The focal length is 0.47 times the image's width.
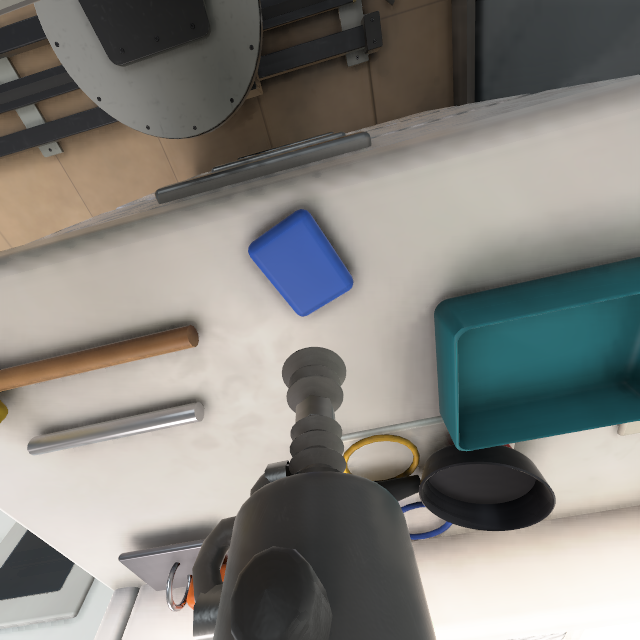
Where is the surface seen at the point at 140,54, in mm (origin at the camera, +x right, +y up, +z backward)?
(-364, 538, -645)

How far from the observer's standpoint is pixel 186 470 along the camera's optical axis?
1.024ft

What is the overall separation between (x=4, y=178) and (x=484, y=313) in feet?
4.616

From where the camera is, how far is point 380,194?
0.616 feet

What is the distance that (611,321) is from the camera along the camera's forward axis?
0.237m

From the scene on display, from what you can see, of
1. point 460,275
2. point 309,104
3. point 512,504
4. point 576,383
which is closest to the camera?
point 460,275

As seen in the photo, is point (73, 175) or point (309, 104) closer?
point (309, 104)

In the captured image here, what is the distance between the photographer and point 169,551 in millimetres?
349

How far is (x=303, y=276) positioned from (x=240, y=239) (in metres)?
0.046

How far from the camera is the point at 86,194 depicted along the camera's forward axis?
1018 mm

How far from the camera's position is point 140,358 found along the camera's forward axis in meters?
0.224

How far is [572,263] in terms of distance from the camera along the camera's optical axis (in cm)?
21.5

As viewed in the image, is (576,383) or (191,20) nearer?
(576,383)

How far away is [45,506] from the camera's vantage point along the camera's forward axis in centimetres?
33.4

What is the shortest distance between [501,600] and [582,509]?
145mm

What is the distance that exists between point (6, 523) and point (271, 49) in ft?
5.686

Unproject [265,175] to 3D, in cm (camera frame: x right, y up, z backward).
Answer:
(-6.2, 16.5, -36.2)

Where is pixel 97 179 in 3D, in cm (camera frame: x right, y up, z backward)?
(-69.8, 44.1, -99.8)

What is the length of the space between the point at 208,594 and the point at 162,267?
7.25 inches

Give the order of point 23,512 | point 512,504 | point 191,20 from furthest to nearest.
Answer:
point 191,20 → point 23,512 → point 512,504

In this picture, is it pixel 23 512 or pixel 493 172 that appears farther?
pixel 23 512

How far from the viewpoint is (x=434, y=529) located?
1.244 feet

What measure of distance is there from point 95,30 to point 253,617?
94.5cm
